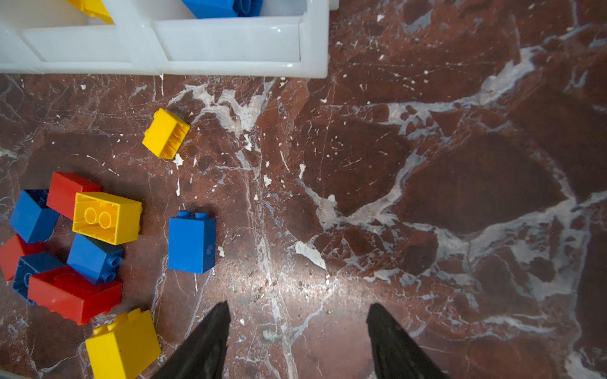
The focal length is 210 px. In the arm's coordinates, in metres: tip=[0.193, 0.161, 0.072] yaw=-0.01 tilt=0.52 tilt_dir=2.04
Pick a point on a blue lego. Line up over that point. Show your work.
Blue lego: at (190, 231)
Going straight down, the gripper lands at: (317, 262)
Gap right in the image: about -0.094 m
Gap up in the image: about 0.020 m
Image right, in the arm's axes = (cos(yaw), sin(yaw)) = (cos(-0.01), sin(-0.01)) = (1.000, -0.010)
Image up, in the arm's axes = (-sin(yaw), cos(yaw)) = (0.010, 1.000)
Move = gap right * image right + gap up * image up = -0.094 * (1.000, -0.010) + 0.020 * (0.010, 1.000) = (-0.094, 0.021) m
Goal = tip + move = (0.193, 0.161) + (-0.094, 0.021) = (0.099, 0.182) m
Length of the move = sqrt((-0.094)^2 + 0.021^2) = 0.096 m
Lined up before the move (within 0.02 m)? 0.096 >= 0.02, so no
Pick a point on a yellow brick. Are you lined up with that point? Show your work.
Yellow brick: at (123, 346)
Going straight down, the gripper lands at: (317, 262)
Gap right in the image: about -0.149 m
Gap up in the image: about -0.065 m
Image right, in the arm's axes = (cos(yaw), sin(yaw)) = (cos(-0.01), sin(-0.01)) = (1.000, -0.010)
Image up, in the arm's axes = (-sin(yaw), cos(yaw)) = (0.010, 1.000)
Move = gap right * image right + gap up * image up = -0.149 * (1.000, -0.010) + (-0.065) * (0.010, 1.000) = (-0.150, -0.064) m
Goal = tip + move = (0.193, 0.161) + (-0.150, -0.064) = (0.043, 0.097) m
Length of the move = sqrt((-0.150)^2 + (-0.064)^2) = 0.163 m
Lined up (within 0.02 m)? 0.163 >= 0.02, so no
